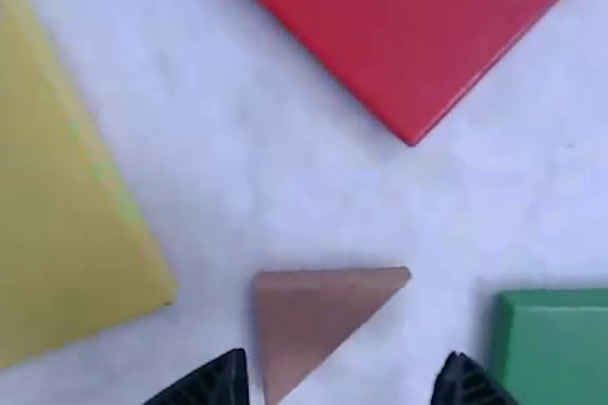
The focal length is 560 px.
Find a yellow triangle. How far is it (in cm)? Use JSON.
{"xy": [40, 224], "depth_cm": 12.7}
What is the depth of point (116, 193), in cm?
12.3
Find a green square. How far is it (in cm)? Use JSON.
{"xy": [579, 359], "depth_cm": 12.5}
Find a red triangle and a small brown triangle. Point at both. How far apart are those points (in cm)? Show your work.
Red triangle: pixel (413, 35), depth ≈ 10.3 cm
Small brown triangle: pixel (308, 316), depth ≈ 12.7 cm
Gap in the image plane ≈ 5.5 cm
Depth gap = 12.7 − 10.3 = 2.4 cm
Total distance = √(gap in the image plane² + depth gap²) = √(5.5² + 2.4²) = 6.0 cm
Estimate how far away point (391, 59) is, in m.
0.104
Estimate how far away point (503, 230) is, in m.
0.122
